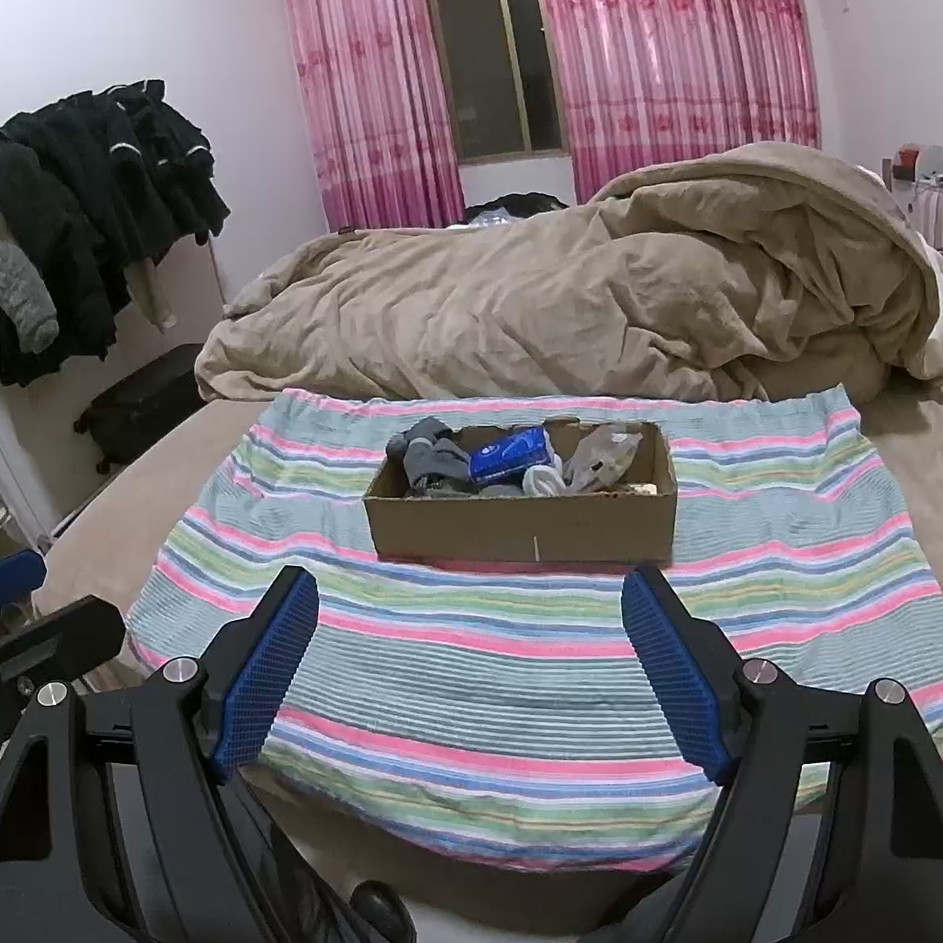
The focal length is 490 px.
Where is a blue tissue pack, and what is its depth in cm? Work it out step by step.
Location: (501, 461)
Endpoints: (470, 477), (549, 443)
Size in pixels = sqrt((549 - 470)^2 + (477 - 443)^2) = 86 px
Real size: about 7.5 cm
Depth = focal length * real size / size in pixels = 490 * 7.5 / 86 = 42.7 cm
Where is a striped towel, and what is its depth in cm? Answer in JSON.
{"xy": [479, 710], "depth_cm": 30.4}
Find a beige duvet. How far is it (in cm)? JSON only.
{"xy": [754, 270], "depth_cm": 52.2}
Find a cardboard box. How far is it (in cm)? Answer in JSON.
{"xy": [594, 527], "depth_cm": 37.0}
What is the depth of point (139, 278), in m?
1.461
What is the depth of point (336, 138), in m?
2.648
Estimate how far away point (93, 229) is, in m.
1.081
